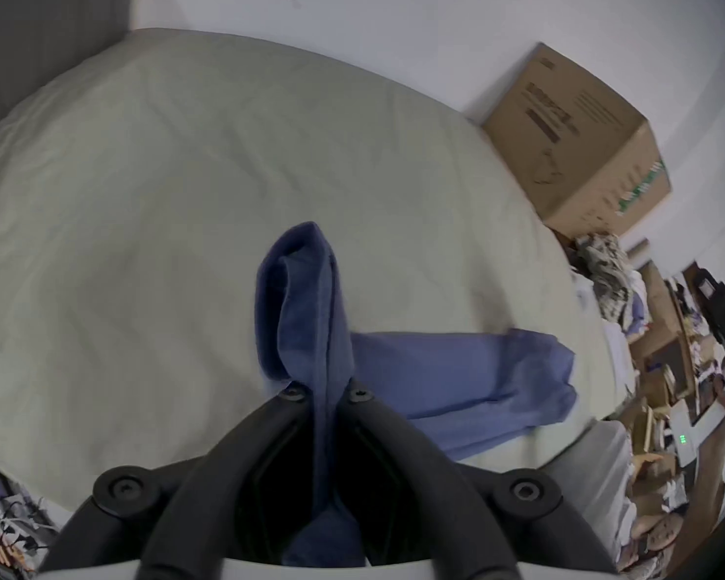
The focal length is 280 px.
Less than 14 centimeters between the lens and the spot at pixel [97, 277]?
no
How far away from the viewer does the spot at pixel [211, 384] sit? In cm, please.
22.5
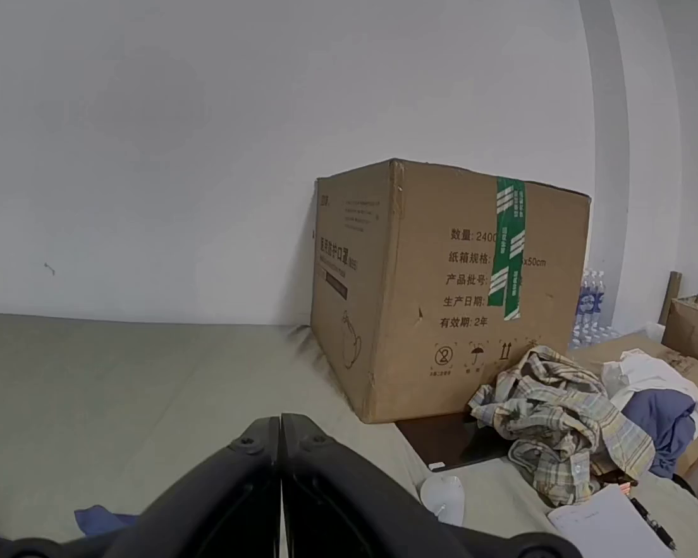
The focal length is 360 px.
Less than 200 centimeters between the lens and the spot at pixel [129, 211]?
yes
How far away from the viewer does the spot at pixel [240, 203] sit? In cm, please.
109.2
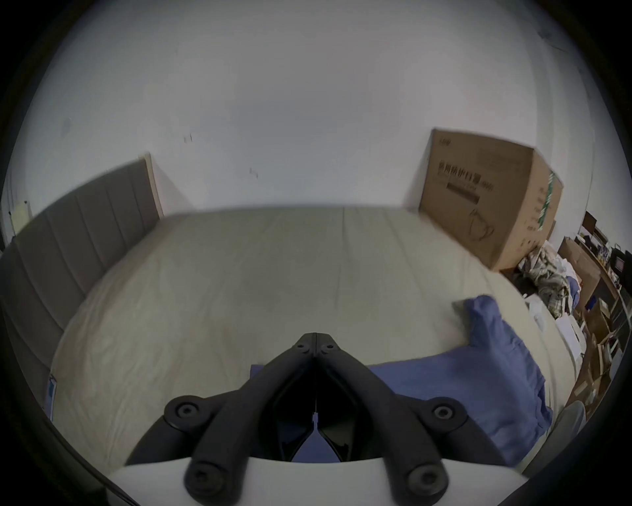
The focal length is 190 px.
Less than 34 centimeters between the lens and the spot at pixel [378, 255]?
no
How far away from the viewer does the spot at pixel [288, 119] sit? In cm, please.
68.9
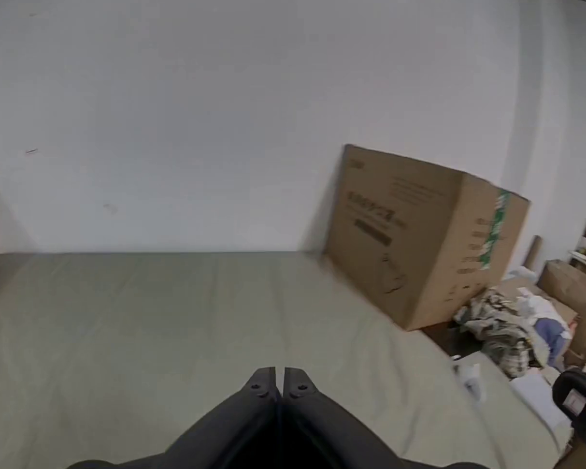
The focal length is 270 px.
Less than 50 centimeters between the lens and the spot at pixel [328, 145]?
no
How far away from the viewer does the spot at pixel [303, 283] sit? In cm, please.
95.6
